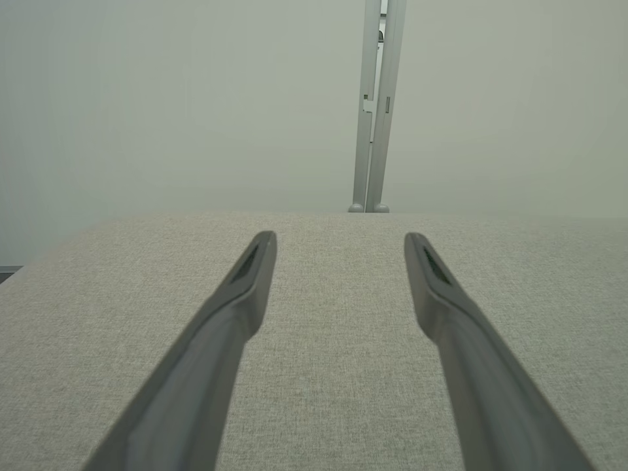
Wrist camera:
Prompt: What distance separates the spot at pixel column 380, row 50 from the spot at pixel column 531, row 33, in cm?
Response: 33.5 cm.

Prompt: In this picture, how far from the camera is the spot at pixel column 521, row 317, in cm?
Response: 28.0 cm.

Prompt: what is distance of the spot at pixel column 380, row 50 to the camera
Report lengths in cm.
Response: 65.8 cm.

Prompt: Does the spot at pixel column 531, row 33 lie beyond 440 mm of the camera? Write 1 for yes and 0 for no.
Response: 1

